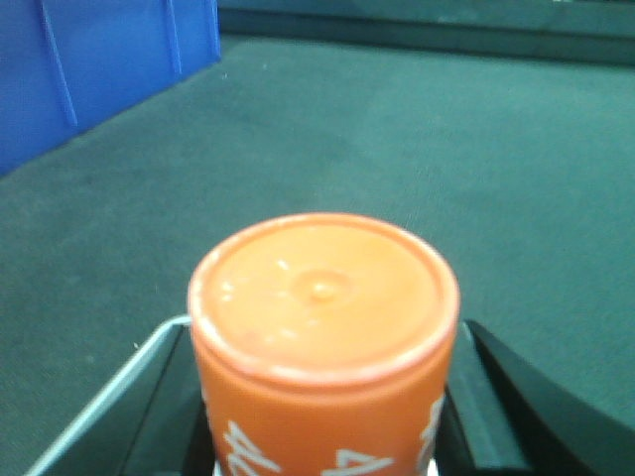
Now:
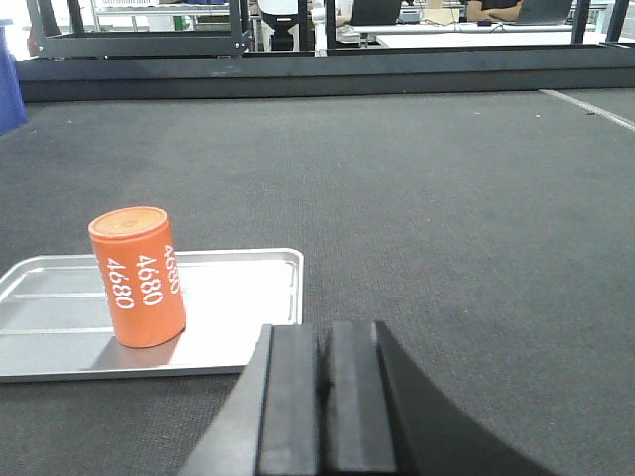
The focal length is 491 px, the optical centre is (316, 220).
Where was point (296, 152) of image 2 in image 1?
[561, 163]
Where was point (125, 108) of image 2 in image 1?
[326, 54]
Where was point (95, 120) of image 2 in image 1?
[292, 68]
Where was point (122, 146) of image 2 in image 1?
[319, 113]
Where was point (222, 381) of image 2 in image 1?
out of view
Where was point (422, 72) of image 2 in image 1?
out of view
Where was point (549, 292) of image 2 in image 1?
out of view
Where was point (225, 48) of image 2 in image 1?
out of view
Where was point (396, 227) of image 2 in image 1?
out of view
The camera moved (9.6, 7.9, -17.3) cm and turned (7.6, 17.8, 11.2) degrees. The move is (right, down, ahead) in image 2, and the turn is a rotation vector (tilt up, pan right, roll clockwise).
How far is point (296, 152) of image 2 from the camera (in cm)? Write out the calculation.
Same point in image 1: (561, 163)
Lens distortion: small
Without the rotation = (561, 163) rotated by (-7.6, -17.8, -11.2) degrees = (383, 203)
Parallax in x = 383 − 296 = 87 px
Pixels from centre = 383 − 316 = 67 px
Depth = (focal length × move right − pixels from centre × move ahead) ÷ parallax = (491 × 9.6 − 67 × (-17.3)) ÷ 87 = (4713.6 − (-1159.1)) ÷ 87 = 5872.7 ÷ 87 = 67.5 cm
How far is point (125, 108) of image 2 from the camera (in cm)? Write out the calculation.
Same point in image 1: (326, 54)
Lens distortion: small
Without the rotation = (326, 54) rotated by (-7.6, -17.8, -11.2) degrees = (145, 134)
Parallax in y = 134 − 108 = 26 px
Pixels from centre = 134 − 220 = -86 px
Depth = (focal length × move down − pixels from centre × move ahead) ÷ parallax = (491 × 7.9 − (-86) × (-17.3)) ÷ 26 = (3878.9 − 1487.8) ÷ 26 = 2391.1 ÷ 26 = 92.0 cm
